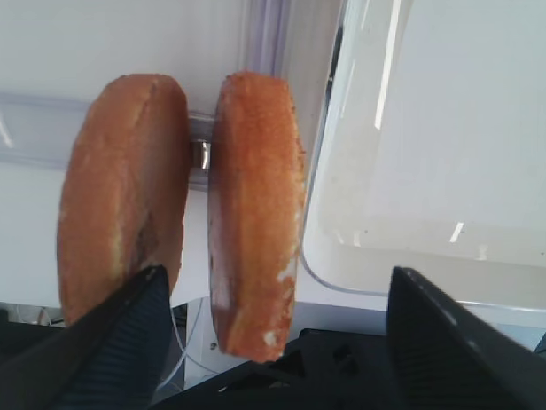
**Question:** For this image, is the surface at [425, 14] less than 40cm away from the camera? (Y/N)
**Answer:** Y

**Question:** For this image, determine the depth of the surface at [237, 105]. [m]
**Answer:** Around 0.121m

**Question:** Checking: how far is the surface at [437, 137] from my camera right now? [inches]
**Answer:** Around 7.7in

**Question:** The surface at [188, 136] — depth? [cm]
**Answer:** Around 18.0cm

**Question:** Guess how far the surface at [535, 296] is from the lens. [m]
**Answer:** Around 0.222m

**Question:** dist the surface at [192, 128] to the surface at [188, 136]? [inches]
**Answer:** Around 0.5in

